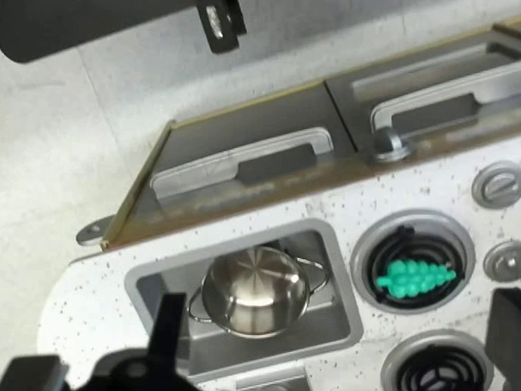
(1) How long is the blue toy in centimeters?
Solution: 8.7 centimeters
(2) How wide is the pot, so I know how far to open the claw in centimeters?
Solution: 13.1 centimeters
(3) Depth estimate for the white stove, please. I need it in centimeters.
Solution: 72.8 centimeters
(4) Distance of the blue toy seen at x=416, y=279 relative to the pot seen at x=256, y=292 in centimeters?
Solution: 19.1 centimeters
